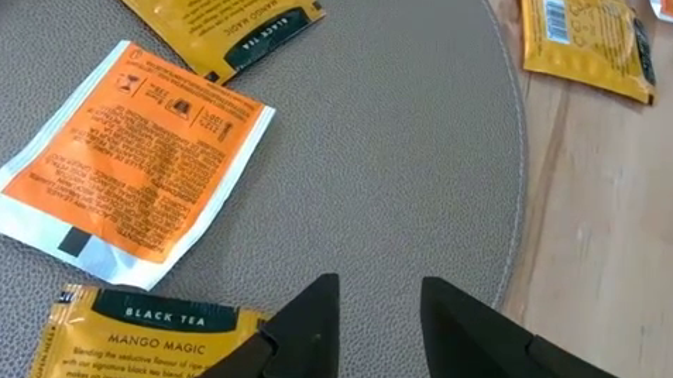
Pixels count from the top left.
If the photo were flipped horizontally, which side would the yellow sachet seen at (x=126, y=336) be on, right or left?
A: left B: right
B

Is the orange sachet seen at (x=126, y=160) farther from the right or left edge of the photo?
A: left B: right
B

